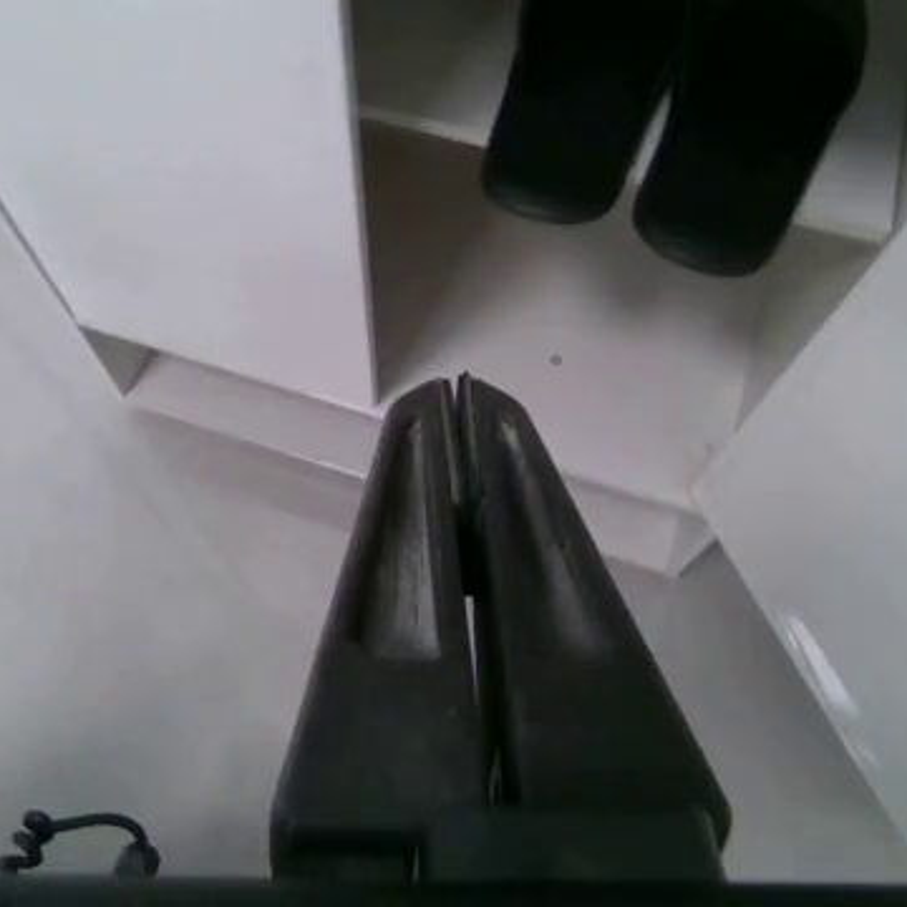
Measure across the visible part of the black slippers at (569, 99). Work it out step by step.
Actual size ~ 8.2 cm
Endpoints: (507, 83), (648, 120)
Size in pixels = sqrt((648 - 507)**2 + (120 - 83)**2) = 146 px
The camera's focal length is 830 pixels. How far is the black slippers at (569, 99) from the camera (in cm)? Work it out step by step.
Distance from the camera = focal length * actual size / size in pixels = 830 * 8.2 / 146 = 46.6 cm
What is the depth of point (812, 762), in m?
0.650
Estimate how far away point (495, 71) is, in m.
0.493
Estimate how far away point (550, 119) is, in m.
0.457
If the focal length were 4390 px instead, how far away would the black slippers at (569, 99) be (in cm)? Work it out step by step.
Distance from the camera = focal length * actual size / size in pixels = 4390 * 8.2 / 146 = 246.6 cm
